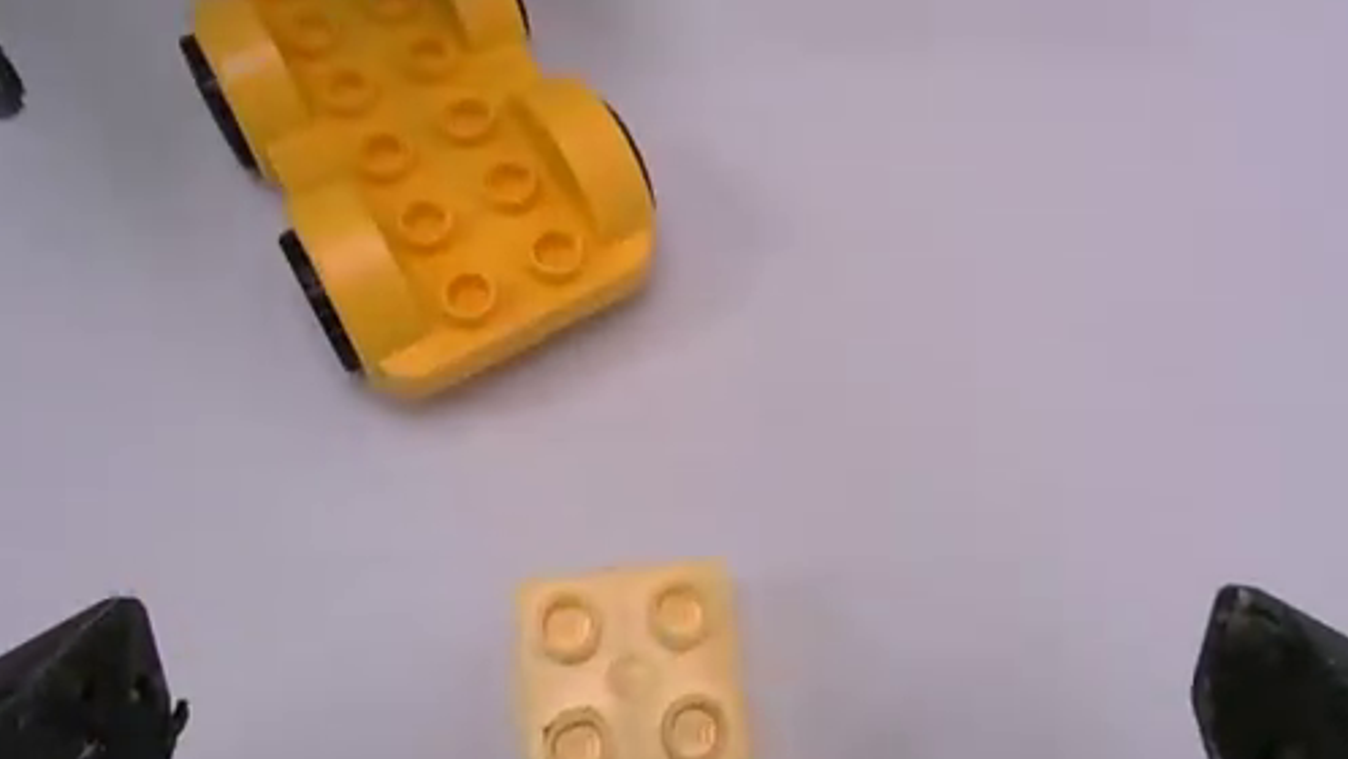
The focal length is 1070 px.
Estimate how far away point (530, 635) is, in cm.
15.2
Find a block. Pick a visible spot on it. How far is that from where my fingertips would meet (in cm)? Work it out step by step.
Where the fingertips would meet: pixel (683, 654), depth ≈ 9.5 cm
Block: pixel (627, 651), depth ≈ 15.2 cm
Ahead = object depth − fingertip depth = 15.2 − 9.5 = 5.7 cm
Right of the fingertips ≈ -0.8 cm
Down from the fingertips ≈ 2.1 cm
Distance = √(ahead² + right² + down²) = √(5.7² + (-0.8)² + 2.1²) = 6.1 cm
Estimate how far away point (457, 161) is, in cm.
19.0
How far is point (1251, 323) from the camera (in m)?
0.21
